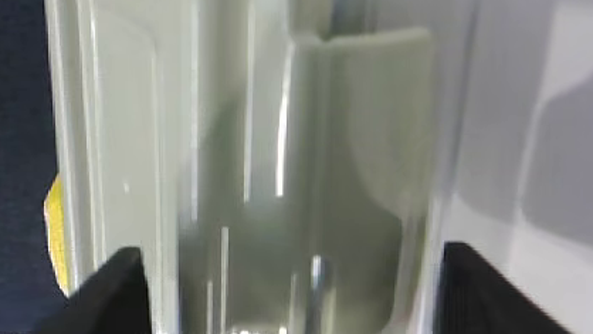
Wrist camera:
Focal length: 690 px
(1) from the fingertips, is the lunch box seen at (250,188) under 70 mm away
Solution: Yep
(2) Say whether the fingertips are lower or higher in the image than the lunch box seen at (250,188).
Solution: Lower
